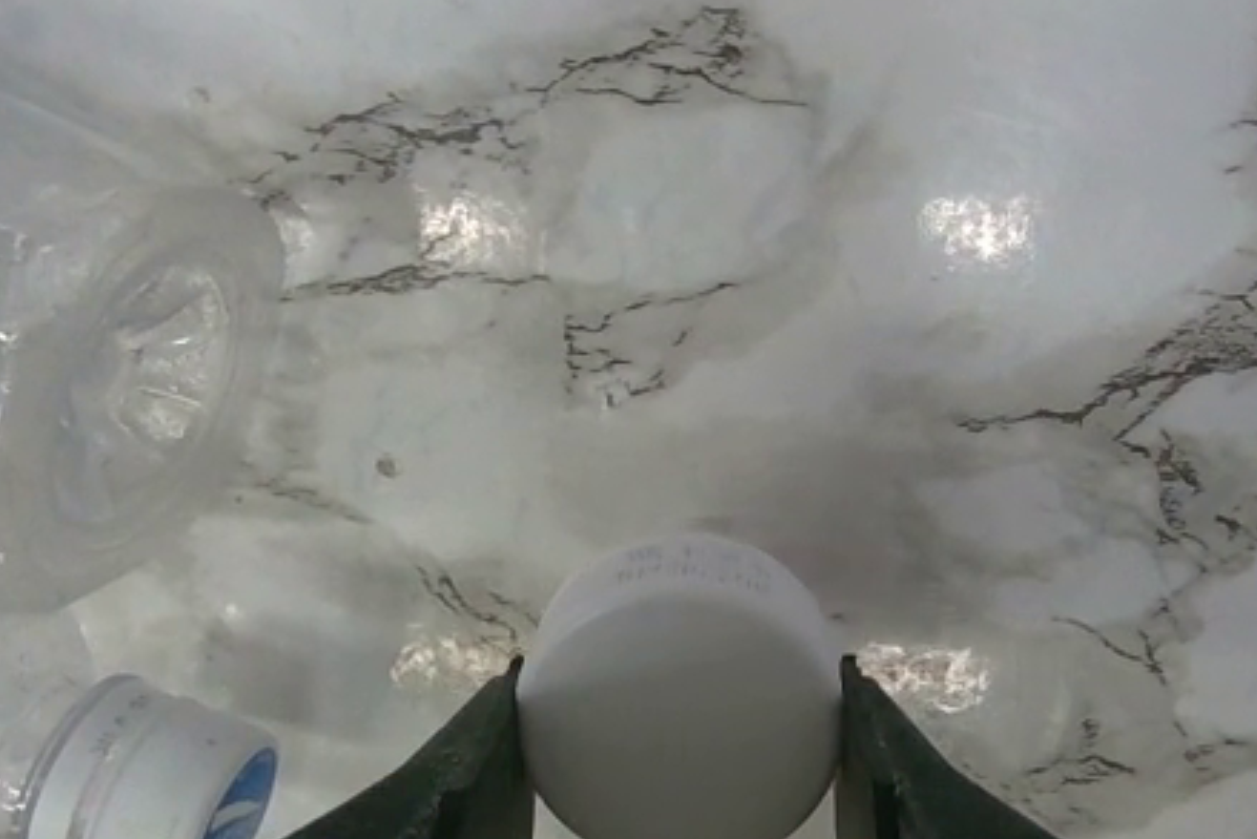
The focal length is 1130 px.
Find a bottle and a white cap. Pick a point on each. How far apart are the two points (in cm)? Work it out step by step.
Bottle: pixel (44, 302), depth ~ 12.7 cm
White cap: pixel (680, 688), depth ~ 13.4 cm
Gap across the image ~ 8.5 cm
Depth gap = 13.4 - 12.7 = 0.7 cm
Total distance = sqrt(gap across the image**2 + depth gap**2) = sqrt(8.5**2 + 0.7**2) = 8.5 cm
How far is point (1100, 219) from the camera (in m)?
0.163
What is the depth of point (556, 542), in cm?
18.4
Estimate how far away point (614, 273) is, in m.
0.171
